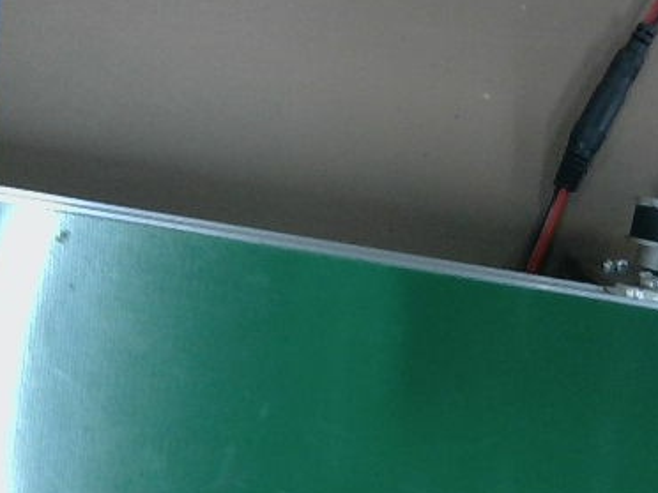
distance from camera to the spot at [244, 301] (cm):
22.1
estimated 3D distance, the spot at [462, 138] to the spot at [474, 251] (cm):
3.9
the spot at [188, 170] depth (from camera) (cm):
28.4
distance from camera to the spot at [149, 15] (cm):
27.9
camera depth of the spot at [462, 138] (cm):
27.8
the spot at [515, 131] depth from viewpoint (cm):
27.7
